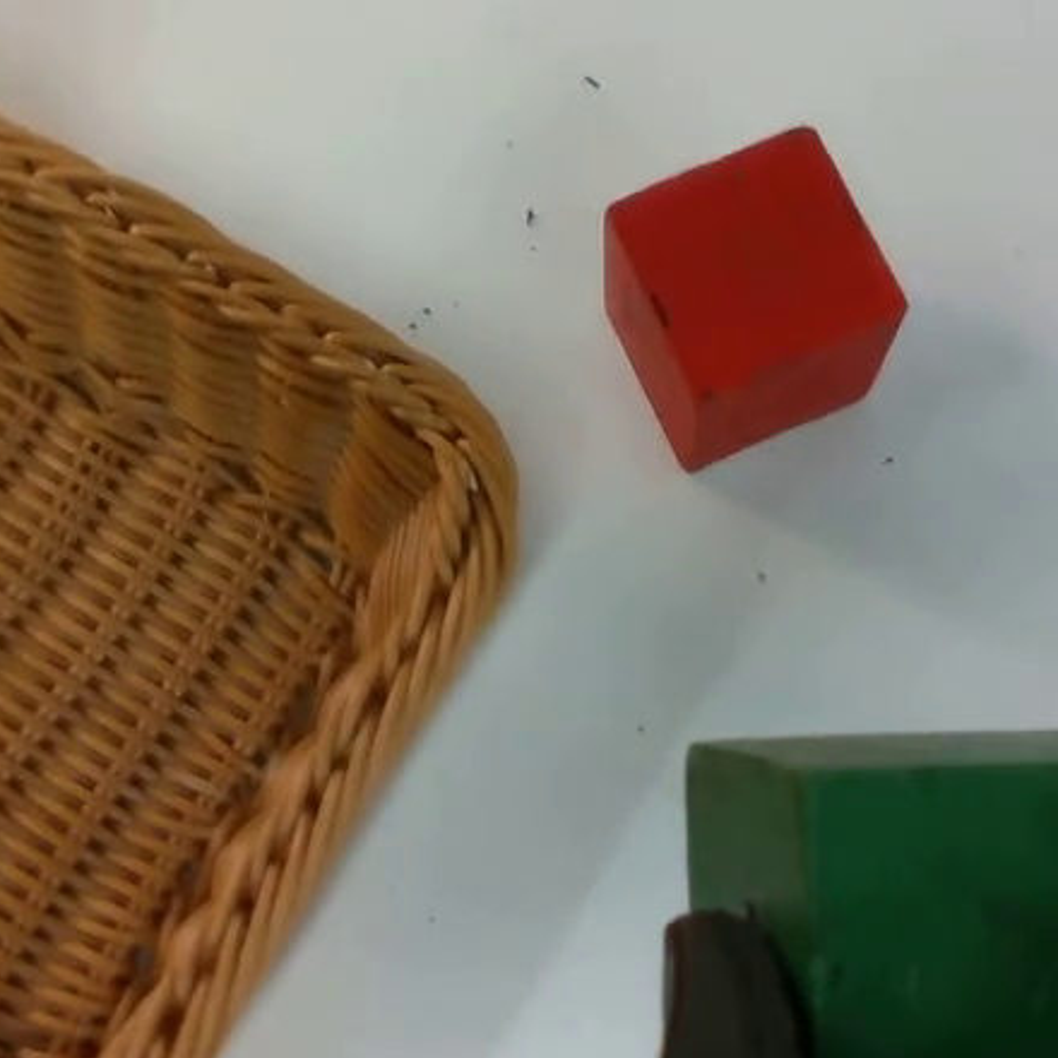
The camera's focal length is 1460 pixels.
A laser rangefinder at the camera fires one pulse that strikes both the red cube located at (753, 296) and the green cube located at (1003, 938). Does the reflection off the red cube located at (753, 296) come back earlier?
no
If a horizontal line sweeps up the photo from its bottom edge, which would it touch first, the green cube located at (1003, 938) or the red cube located at (753, 296)?
the green cube
If you set aside whichever of the green cube located at (1003, 938) and the red cube located at (753, 296) is farther from the camera, is the red cube located at (753, 296) what remains?
no
If each half of the frame held a separate inventory, which half's inventory, right or left, would be missing the red cube located at (753, 296)?
left
Zoomed in at the bottom of this image and scrolling up, which of the green cube located at (1003, 938) or the red cube located at (753, 296) comes into view first?
the green cube
